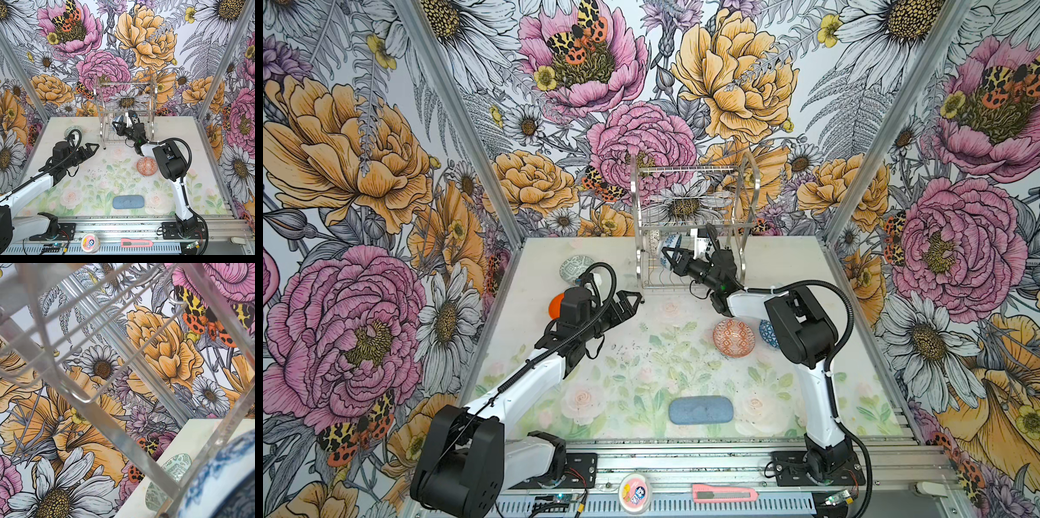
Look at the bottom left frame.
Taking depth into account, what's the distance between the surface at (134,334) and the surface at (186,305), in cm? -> 25.7 centimeters
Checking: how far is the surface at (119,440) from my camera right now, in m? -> 0.157 meters
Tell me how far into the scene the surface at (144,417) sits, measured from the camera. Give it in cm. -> 68.5 centimeters
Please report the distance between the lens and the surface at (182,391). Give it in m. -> 0.625 meters
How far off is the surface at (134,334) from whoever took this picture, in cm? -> 61.8 centimeters
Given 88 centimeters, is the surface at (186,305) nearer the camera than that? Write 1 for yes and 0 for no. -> 1
